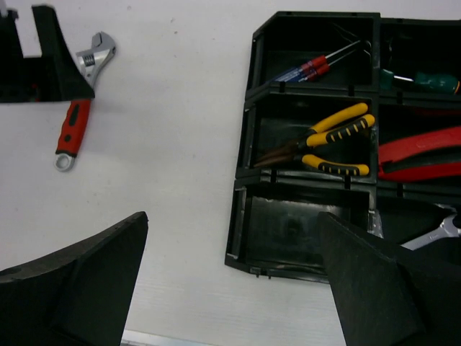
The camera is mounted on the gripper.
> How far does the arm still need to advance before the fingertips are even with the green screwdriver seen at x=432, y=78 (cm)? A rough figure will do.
29cm from the fingertips.
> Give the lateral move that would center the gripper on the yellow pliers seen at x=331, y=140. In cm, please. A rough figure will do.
13cm to the right, roughly.
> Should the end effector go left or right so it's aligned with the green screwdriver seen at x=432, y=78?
Confirmed: right.
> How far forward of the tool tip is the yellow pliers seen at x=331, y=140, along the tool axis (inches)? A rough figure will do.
Approximately 7in.
